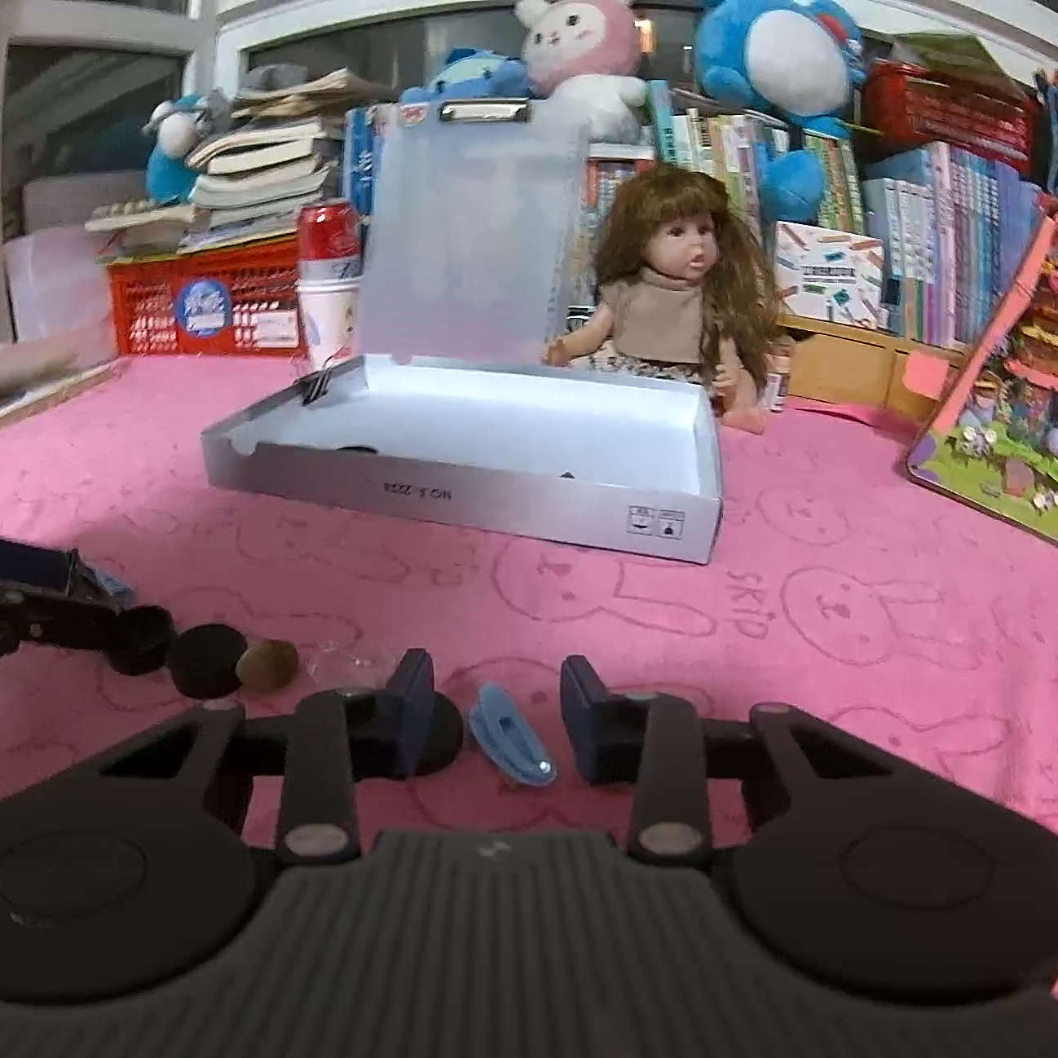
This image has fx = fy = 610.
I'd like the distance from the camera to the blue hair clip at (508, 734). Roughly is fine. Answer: ~18 centimetres
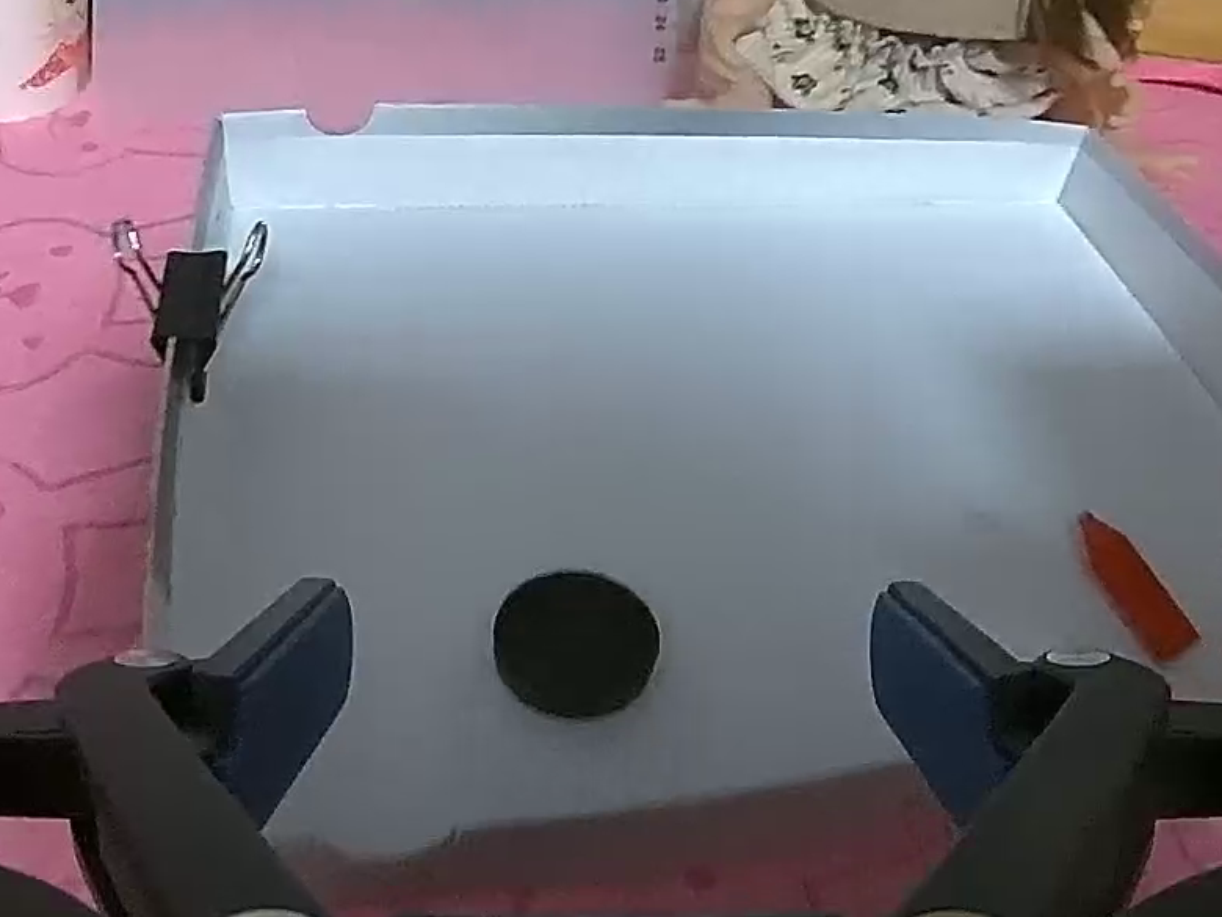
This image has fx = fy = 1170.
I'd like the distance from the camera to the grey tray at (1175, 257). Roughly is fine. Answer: ~35 centimetres
